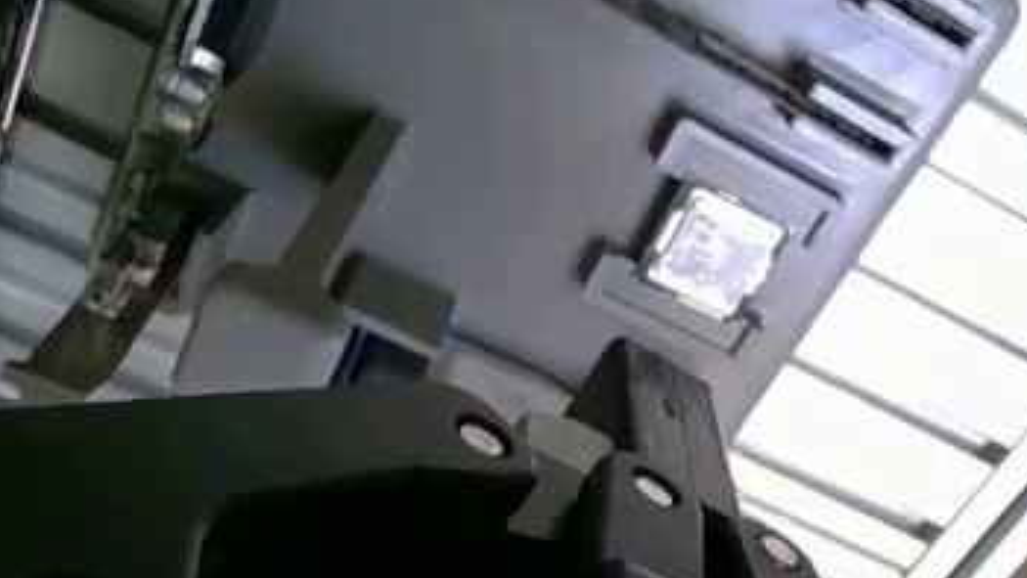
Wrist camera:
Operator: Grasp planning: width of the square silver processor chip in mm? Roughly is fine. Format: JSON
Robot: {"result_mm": 38}
